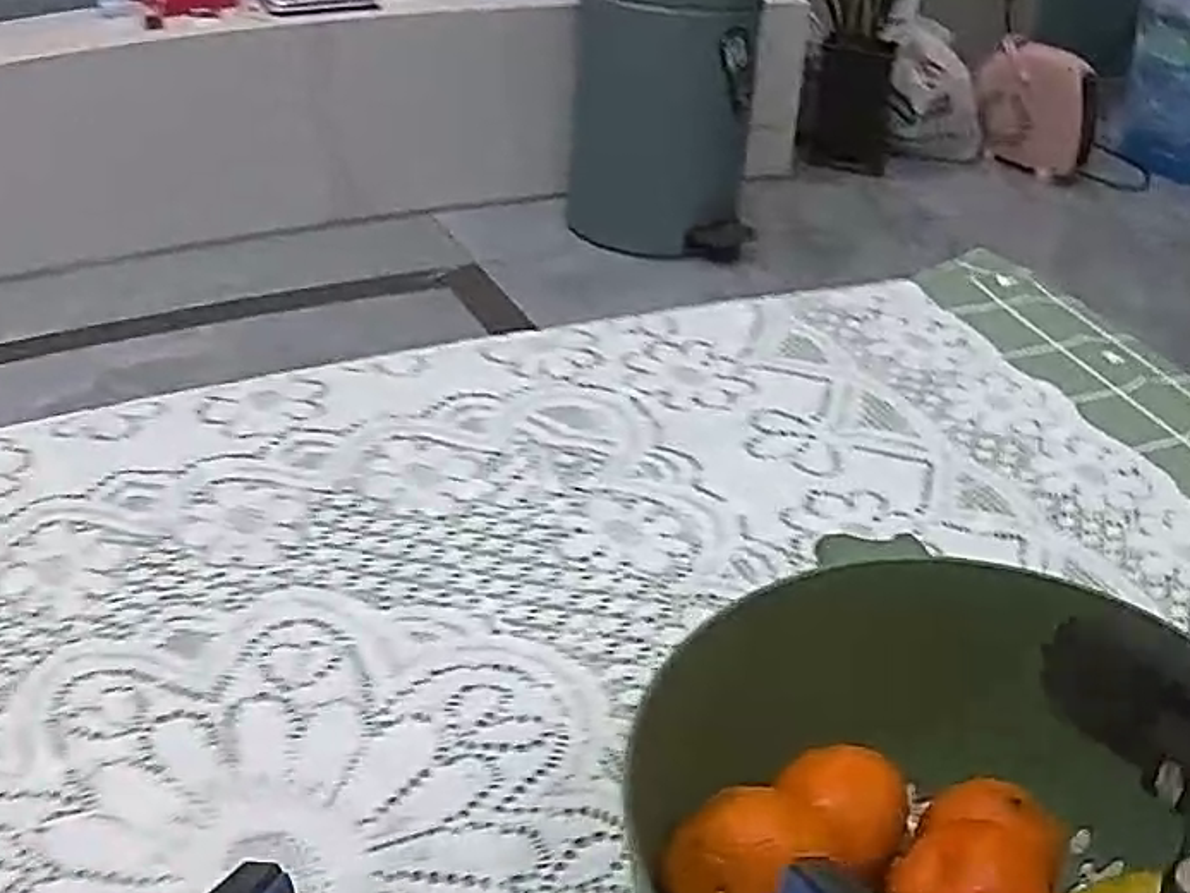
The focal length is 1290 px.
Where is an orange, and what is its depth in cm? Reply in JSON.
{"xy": [856, 787], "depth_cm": 33.6}
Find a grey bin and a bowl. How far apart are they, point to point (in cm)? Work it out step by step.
Grey bin: at (665, 28), depth ≈ 153.1 cm
Bowl: at (893, 648), depth ≈ 36.6 cm
Difference in the image plane ≈ 73.2 cm
Depth difference = 153.1 − 36.6 = 116.5 cm
Distance = √(difference in the image plane² + depth difference²) = √(73.2² + 116.5²) = 137.6 cm
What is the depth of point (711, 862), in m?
0.308
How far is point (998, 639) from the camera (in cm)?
36.4
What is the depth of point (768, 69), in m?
1.851
